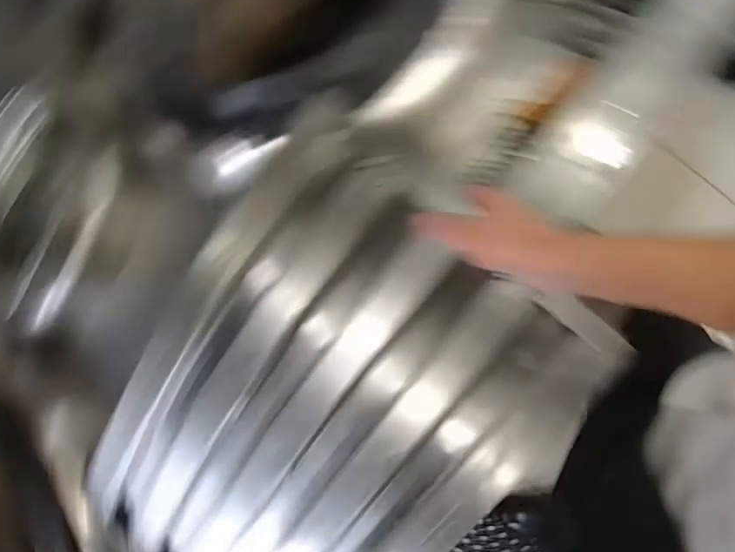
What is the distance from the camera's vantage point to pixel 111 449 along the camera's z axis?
2.036 ft

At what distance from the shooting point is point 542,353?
19.00 inches

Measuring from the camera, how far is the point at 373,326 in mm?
508

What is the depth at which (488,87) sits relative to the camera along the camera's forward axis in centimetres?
59.4

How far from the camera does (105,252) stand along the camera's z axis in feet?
2.294

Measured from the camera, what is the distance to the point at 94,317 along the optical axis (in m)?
0.739

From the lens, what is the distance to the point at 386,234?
0.514m

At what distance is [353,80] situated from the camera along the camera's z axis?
1.949 feet
